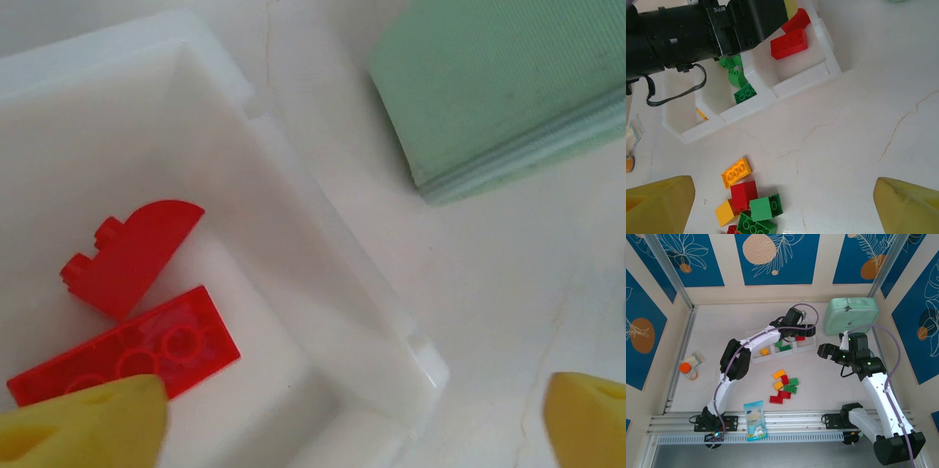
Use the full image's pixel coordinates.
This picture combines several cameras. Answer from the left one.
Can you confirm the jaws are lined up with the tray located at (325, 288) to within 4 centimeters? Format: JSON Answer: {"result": true}
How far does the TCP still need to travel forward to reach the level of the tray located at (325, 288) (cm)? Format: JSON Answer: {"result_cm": 6.4}
